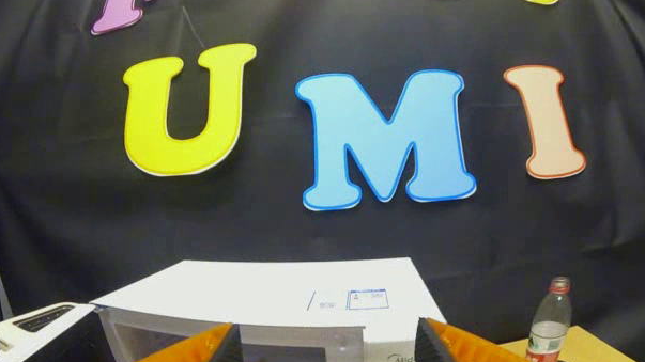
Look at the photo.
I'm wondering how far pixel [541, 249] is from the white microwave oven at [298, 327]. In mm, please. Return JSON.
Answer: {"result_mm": 577}
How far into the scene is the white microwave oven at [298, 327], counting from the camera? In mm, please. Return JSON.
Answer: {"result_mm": 292}
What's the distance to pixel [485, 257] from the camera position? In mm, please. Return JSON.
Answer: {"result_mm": 617}
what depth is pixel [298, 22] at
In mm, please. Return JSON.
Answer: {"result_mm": 700}
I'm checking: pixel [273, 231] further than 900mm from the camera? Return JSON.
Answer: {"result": false}
